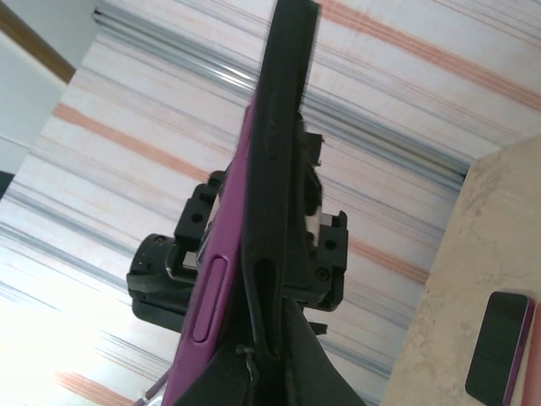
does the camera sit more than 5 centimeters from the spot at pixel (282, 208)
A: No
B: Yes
B
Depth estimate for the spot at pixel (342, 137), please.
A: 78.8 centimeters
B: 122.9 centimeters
A
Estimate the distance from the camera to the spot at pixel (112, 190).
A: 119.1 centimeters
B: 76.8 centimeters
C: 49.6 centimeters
B
